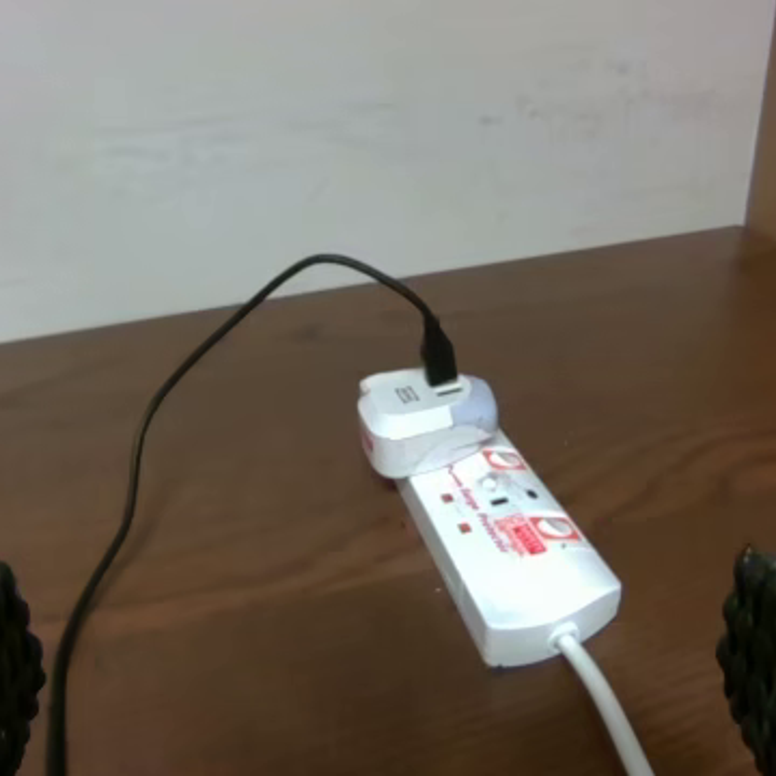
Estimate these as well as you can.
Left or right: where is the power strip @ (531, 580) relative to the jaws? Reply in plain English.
To bring the tool in line with the power strip @ (531, 580), nudge it right.
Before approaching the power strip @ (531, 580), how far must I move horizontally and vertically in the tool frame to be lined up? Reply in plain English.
In the gripper frame, pointing the fingers straight at the power strip @ (531, 580) calls for a shift of 6.7 centimeters to the right and 12.1 centimeters down.
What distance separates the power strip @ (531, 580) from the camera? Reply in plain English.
The camera sees the power strip @ (531, 580) at a depth of 28.6 centimeters.
